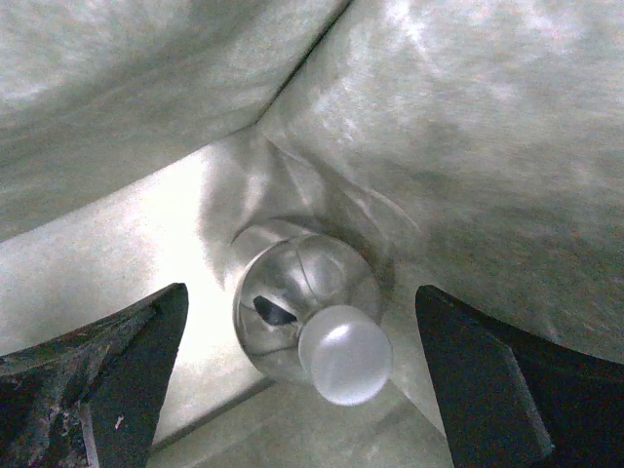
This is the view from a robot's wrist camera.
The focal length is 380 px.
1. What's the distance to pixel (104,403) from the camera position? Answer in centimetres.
Depth: 8.9 centimetres.
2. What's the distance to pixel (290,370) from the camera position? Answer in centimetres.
Depth: 15.8 centimetres.
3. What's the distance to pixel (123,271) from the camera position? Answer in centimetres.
Depth: 26.3 centimetres.
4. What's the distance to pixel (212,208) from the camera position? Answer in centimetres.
Depth: 27.4 centimetres.
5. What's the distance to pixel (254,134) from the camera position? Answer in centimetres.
Depth: 27.4 centimetres.
